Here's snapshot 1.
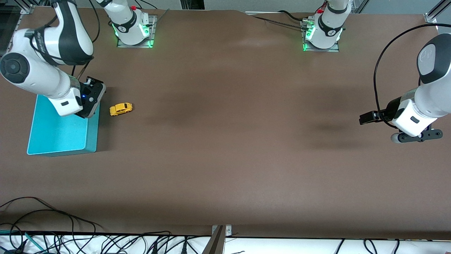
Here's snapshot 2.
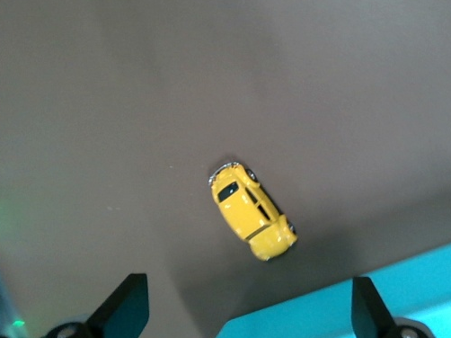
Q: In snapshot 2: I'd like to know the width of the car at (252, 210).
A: 4.9 centimetres
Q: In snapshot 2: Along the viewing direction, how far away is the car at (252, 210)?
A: 34.2 centimetres
